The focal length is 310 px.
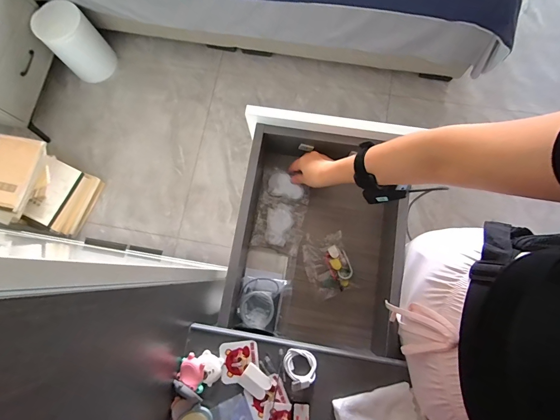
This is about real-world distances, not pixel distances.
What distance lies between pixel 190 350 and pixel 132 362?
0.080 m

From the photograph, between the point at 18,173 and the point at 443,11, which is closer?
the point at 443,11

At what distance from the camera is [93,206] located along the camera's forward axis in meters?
1.200

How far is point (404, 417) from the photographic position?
1.346ft

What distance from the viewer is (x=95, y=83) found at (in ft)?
4.160

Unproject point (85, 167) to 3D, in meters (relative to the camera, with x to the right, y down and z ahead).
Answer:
(-0.760, -0.166, 1.219)

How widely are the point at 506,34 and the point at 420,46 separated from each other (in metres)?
0.241

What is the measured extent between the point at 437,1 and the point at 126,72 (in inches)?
45.97

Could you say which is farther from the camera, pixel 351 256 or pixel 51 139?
pixel 51 139

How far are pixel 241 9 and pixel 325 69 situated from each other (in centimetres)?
39.6

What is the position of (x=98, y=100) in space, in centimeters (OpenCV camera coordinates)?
(-73.7, -44.5, 126.7)

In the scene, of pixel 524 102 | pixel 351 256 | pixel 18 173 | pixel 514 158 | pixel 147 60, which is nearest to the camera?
pixel 514 158

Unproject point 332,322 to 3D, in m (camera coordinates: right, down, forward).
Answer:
(0.099, 0.211, 0.586)

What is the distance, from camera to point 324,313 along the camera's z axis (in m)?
0.591

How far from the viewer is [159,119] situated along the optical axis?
4.242 feet

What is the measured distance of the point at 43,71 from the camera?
1127 millimetres

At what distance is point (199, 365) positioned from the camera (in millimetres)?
430

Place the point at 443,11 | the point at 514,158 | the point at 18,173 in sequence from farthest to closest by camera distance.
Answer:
1. the point at 18,173
2. the point at 443,11
3. the point at 514,158

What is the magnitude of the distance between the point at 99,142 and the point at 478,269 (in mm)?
1344

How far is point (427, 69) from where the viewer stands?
1.174 meters

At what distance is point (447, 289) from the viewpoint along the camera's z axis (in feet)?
1.241

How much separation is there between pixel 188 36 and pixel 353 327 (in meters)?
1.236

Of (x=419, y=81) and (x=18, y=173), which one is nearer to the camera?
(x=18, y=173)
